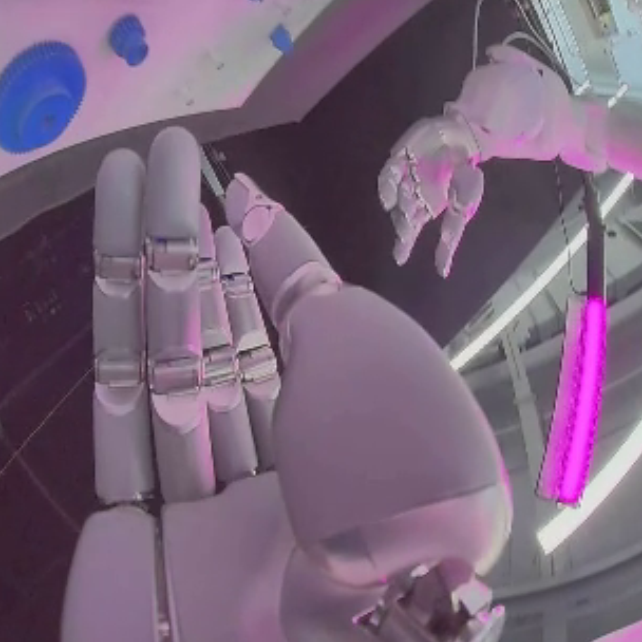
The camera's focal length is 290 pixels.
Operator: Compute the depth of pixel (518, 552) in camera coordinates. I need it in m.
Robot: roughly 1.912 metres
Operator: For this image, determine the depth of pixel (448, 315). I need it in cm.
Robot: roughly 138.7 centimetres
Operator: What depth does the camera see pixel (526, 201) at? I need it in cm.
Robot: roughly 116.1 centimetres
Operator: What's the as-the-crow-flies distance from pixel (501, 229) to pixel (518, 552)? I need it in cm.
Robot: roughly 232.1 centimetres
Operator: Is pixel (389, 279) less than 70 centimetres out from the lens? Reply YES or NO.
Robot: NO
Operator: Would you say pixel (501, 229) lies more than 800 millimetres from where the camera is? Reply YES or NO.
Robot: YES
